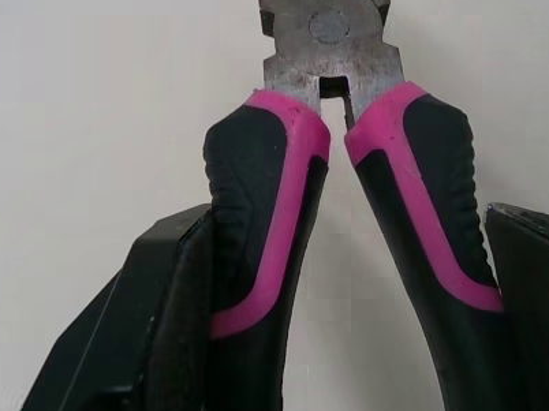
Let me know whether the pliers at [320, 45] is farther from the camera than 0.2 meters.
No

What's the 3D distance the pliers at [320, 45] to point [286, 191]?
Straight line: 0.032 meters.

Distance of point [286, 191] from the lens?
It's 0.090 meters away.

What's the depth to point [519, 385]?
Close to 0.080 meters.

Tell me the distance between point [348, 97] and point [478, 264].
About 0.040 meters, straight-line.

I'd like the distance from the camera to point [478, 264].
It's roughly 0.077 meters from the lens.

